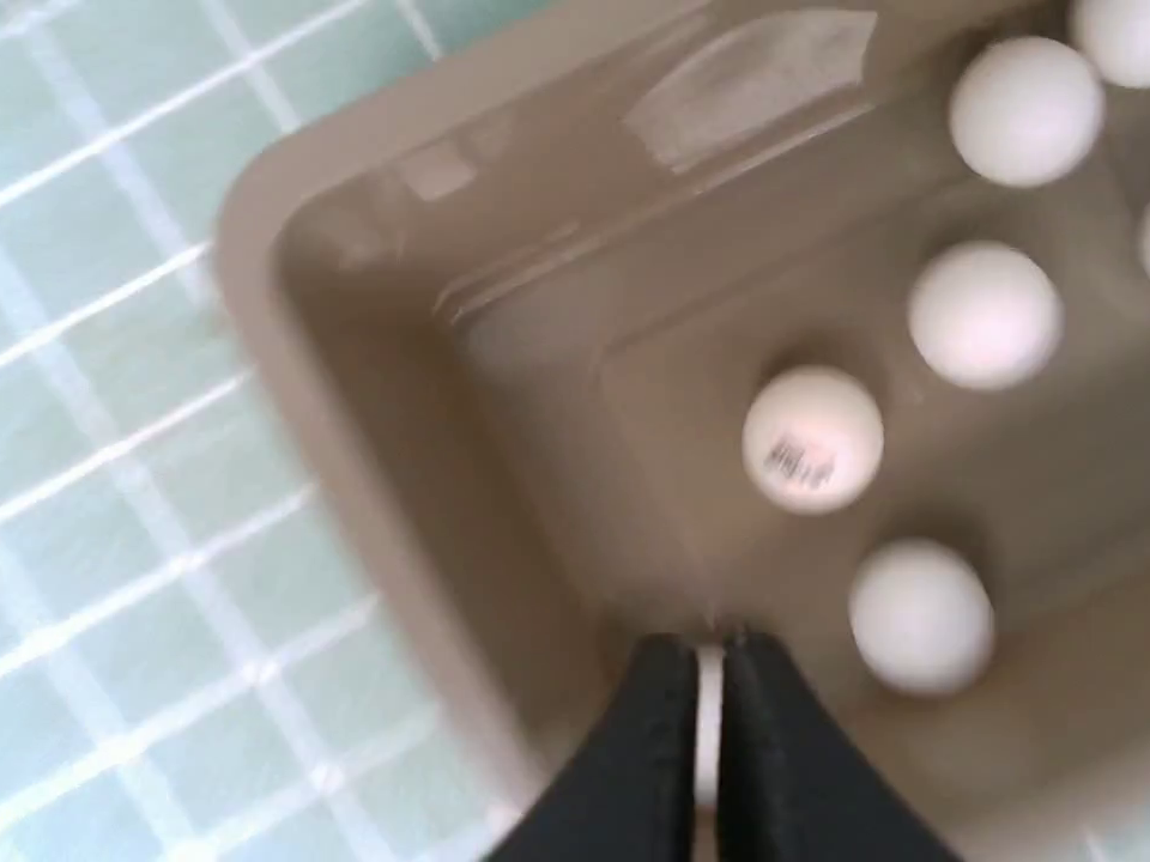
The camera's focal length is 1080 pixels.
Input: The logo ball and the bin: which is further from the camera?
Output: The logo ball.
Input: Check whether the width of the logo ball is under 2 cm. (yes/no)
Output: No.
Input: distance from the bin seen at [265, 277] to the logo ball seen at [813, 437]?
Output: 14.4 cm.
